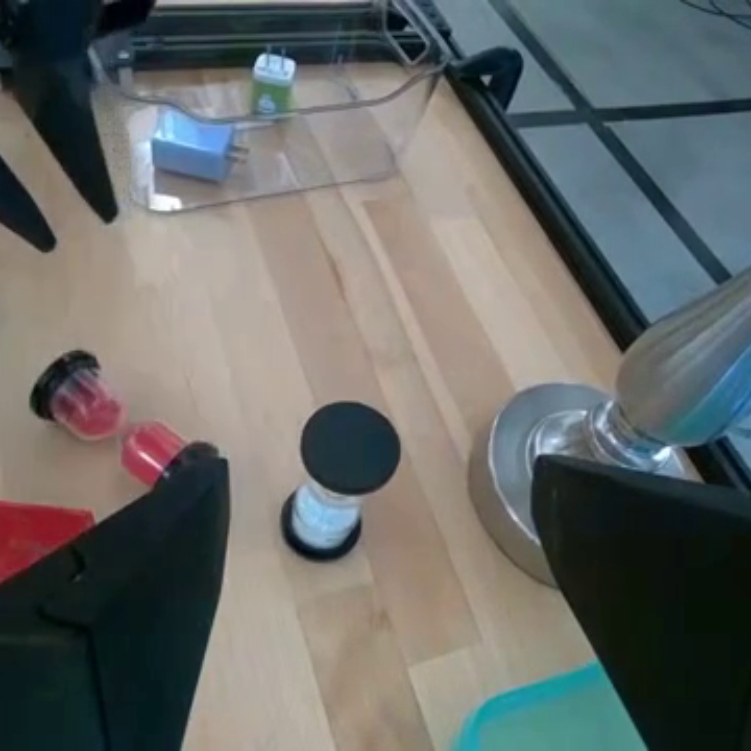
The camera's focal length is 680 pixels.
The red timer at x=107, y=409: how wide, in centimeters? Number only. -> 5.0
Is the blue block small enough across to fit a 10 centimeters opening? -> yes
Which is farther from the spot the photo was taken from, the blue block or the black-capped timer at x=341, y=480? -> blue block
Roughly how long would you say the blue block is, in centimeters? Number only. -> 6.1
